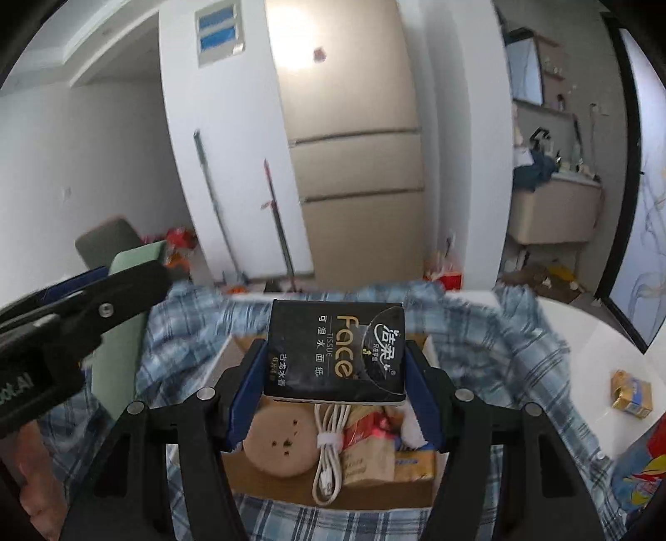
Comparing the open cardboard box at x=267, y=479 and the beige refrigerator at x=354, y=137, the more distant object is the beige refrigerator.
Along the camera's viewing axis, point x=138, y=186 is 84.7in out.
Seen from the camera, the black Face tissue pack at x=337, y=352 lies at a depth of 4.2in.
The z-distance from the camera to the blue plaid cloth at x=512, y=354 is 8.6in.
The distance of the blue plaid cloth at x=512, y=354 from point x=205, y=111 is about 70.8in.
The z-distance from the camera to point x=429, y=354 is 9.6in.
